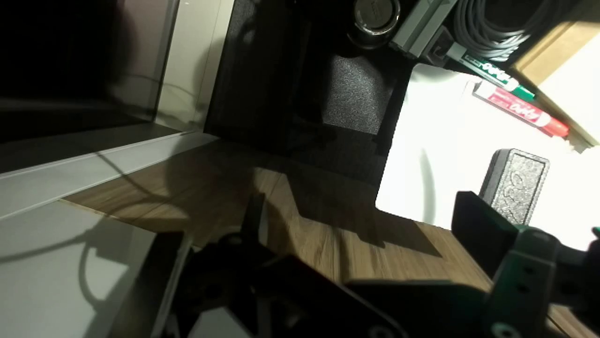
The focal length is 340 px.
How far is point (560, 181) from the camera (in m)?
0.435
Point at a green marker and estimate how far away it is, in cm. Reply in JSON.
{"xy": [492, 73], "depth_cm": 43.2}
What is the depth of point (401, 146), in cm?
45.9
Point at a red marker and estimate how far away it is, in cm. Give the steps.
Position in the image: (522, 108)
Endpoints: (476, 86), (567, 134)
Span in the image = sqrt((567 - 476)^2 + (134 - 86)^2) = 103 px
Actual span: about 12.5 cm
Distance from the camera = focal length * actual span / span in the image = 340 * 12.5 / 103 = 41.3 cm
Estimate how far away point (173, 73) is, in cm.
50.4
